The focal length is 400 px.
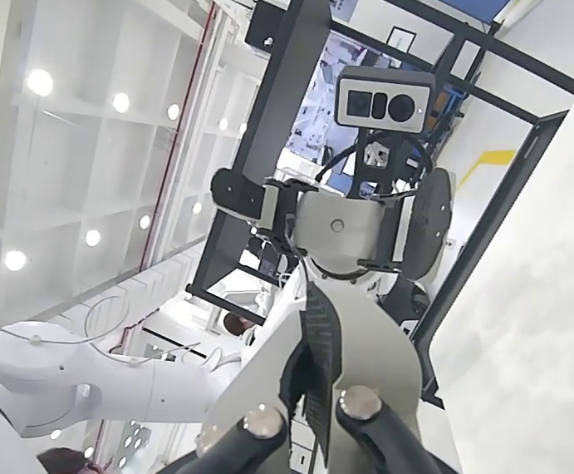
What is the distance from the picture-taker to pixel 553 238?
372 mm

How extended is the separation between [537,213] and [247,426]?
0.452m

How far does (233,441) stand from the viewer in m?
0.074

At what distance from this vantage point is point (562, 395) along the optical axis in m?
0.260

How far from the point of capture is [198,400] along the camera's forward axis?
1.751ft

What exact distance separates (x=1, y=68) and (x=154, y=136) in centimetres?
172.2

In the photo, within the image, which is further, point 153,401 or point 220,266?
point 220,266

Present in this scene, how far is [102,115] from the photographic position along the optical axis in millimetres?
3037

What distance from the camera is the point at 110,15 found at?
108.82 inches

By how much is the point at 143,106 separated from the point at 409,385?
12.152 ft

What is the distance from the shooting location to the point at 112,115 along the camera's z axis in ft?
10.267

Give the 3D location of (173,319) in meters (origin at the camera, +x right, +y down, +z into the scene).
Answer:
(-1.233, 0.901, 4.313)

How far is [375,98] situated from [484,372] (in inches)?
10.67

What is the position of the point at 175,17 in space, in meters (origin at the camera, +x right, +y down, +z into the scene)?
(-0.831, -1.584, 3.184)

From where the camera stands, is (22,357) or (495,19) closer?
(22,357)

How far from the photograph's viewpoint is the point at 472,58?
288.2cm

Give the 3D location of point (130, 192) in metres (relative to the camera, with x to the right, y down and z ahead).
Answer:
(-1.398, -0.360, 3.723)

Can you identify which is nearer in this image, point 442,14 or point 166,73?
point 442,14

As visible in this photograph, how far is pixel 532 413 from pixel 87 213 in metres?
3.480

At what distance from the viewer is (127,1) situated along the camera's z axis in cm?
284.9

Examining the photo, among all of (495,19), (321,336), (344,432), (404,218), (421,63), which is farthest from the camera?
(495,19)

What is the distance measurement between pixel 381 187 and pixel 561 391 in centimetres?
20.1

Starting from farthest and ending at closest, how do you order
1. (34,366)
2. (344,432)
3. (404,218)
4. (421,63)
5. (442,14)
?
(421,63)
(442,14)
(34,366)
(404,218)
(344,432)
